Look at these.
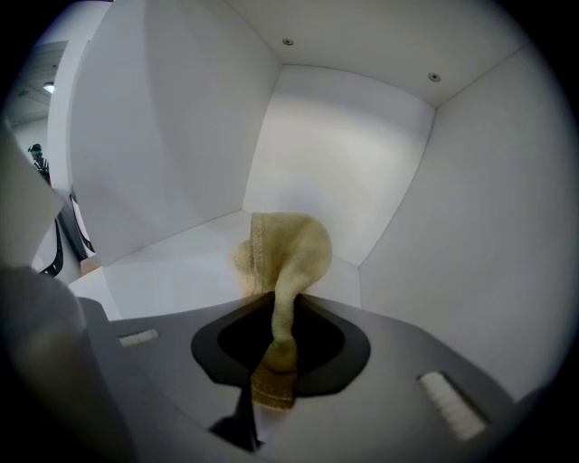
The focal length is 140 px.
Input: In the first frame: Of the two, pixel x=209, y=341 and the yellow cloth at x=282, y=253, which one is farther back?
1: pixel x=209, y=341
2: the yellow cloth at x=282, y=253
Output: 2
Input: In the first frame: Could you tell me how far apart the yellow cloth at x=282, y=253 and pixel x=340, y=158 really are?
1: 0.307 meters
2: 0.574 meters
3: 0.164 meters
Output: 3
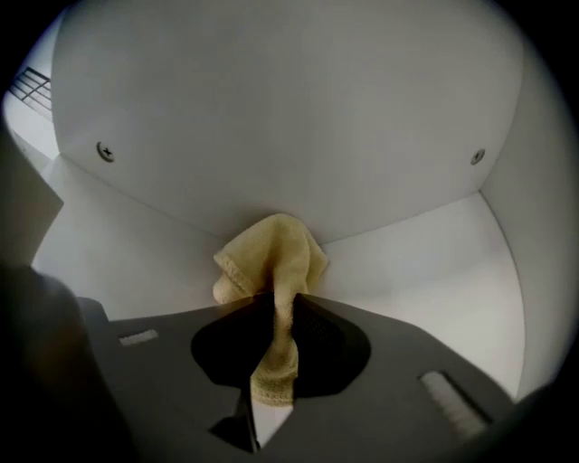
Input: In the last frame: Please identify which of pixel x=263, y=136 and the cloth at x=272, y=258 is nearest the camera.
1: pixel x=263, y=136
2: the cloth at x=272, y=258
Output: 1
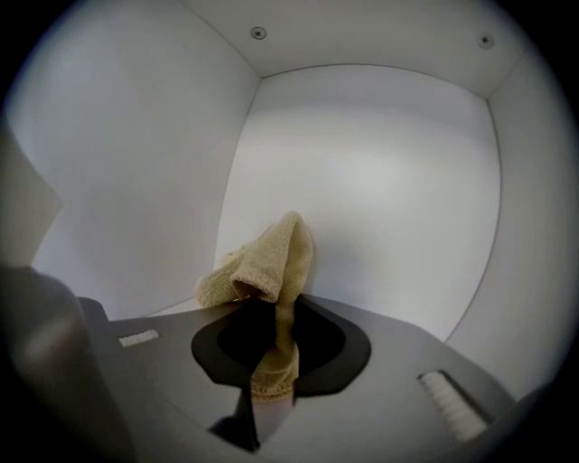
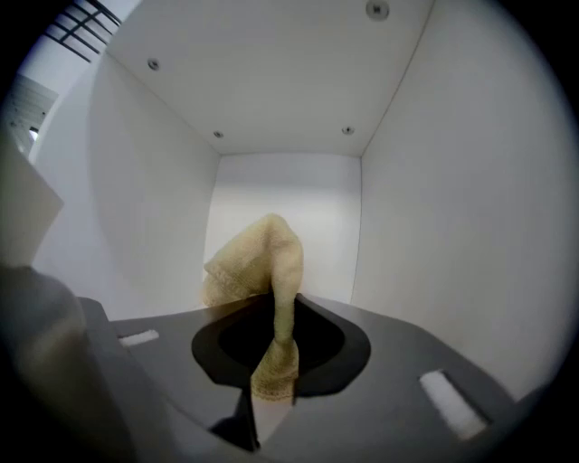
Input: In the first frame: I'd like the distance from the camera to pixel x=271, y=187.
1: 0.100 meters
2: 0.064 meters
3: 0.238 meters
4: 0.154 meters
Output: 3
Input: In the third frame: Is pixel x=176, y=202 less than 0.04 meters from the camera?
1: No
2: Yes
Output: 1
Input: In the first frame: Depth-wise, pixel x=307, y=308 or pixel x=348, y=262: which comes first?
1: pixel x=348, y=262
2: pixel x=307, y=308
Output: 2
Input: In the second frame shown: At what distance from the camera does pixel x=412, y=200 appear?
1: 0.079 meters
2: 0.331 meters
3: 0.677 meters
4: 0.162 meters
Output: 1
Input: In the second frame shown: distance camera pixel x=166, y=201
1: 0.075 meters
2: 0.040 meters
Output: 1
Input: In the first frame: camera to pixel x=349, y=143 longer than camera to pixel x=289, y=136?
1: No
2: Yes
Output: 1
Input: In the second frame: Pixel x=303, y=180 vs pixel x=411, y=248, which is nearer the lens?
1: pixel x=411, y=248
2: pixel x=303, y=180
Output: 2
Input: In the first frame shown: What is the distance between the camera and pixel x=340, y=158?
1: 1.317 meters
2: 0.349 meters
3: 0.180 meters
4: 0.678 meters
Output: 3
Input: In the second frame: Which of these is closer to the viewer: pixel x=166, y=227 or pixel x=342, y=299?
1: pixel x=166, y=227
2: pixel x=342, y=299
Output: 1
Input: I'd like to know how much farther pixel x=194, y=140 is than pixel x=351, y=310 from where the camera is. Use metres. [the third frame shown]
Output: 0.021 meters
